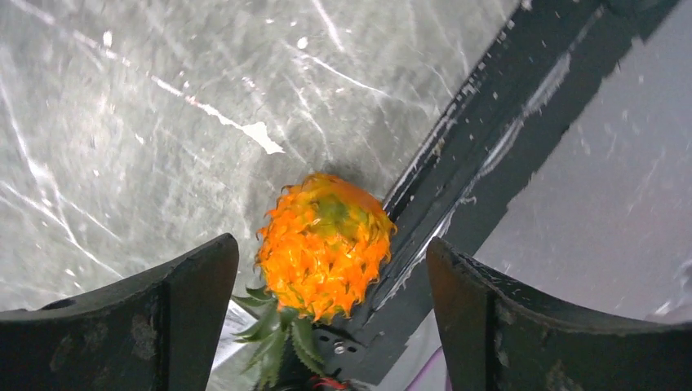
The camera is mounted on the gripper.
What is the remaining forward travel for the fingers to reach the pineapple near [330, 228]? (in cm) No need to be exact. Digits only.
6

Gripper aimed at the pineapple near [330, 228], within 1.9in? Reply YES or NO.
NO

